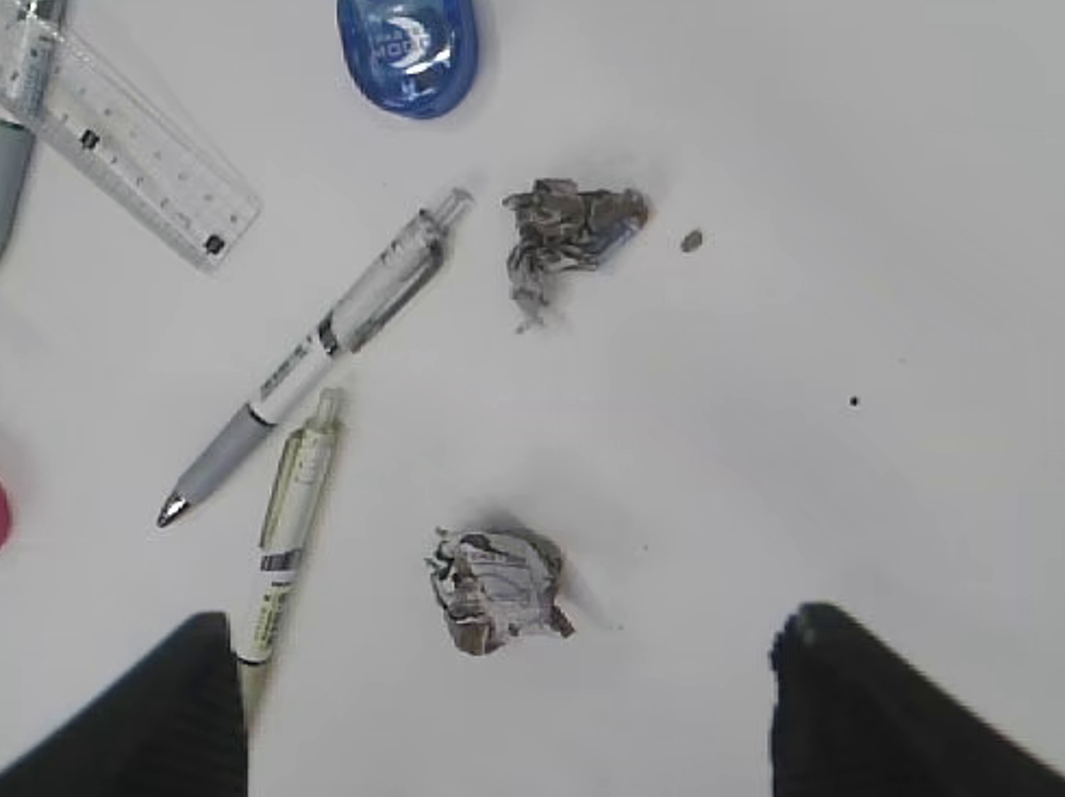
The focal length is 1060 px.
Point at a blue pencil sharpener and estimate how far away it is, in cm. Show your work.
Pixel: (409, 38)
Edge pixels: (345, 53), (474, 32)
Size in the image = √((474 - 345)² + (53 - 32)²) = 131 px
True size ≈ 3.7 cm
Depth = focal length × true size / size in the image = 1060 × 3.7 / 131 = 29.9 cm
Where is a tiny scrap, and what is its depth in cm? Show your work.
Pixel: (496, 576)
Edge pixels: (435, 596), (560, 577)
Size in the image = √((560 - 435)² + (596 - 577)²) = 126 px
True size ≈ 3.8 cm
Depth = focal length × true size / size in the image = 1060 × 3.8 / 126 = 32.0 cm
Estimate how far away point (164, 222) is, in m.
0.342
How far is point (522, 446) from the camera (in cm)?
32.6
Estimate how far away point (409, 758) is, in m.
0.355
